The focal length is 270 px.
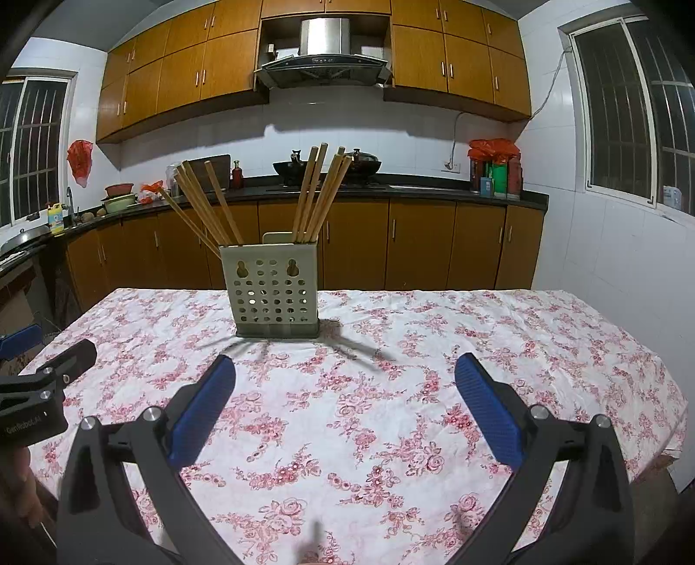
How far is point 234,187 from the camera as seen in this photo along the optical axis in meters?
1.86

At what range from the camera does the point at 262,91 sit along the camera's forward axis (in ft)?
4.87

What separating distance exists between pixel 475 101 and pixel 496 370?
6.365 feet

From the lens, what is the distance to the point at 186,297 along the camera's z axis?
19.54 inches

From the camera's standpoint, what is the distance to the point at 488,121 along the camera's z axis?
5.687ft

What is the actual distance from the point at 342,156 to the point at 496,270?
1729 millimetres

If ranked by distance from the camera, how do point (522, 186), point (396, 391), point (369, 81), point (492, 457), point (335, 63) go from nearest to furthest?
1. point (492, 457)
2. point (396, 391)
3. point (335, 63)
4. point (369, 81)
5. point (522, 186)

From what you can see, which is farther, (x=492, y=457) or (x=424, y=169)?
(x=424, y=169)

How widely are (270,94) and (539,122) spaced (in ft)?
6.83

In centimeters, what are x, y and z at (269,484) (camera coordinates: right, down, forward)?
(-6.6, 17.2, 17.4)

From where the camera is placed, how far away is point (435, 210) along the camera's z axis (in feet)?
4.86

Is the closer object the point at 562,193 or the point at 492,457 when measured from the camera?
the point at 492,457

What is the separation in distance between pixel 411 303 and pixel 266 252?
29.1 centimetres

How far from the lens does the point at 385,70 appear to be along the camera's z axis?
1.32 meters

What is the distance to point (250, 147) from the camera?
180.8 centimetres

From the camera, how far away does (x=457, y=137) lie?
5.920 feet

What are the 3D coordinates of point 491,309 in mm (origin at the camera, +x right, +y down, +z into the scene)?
(286, 50, 471)
